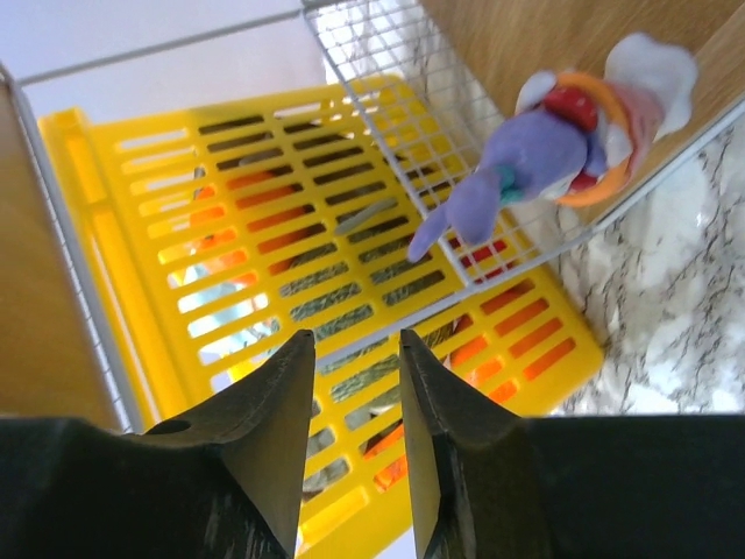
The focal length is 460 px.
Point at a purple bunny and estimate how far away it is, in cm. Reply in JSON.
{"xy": [537, 151], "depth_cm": 14.2}
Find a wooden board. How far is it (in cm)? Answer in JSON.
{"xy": [508, 40], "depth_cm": 22.6}
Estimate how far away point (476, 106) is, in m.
0.288
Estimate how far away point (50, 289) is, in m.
0.172
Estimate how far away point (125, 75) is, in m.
0.401
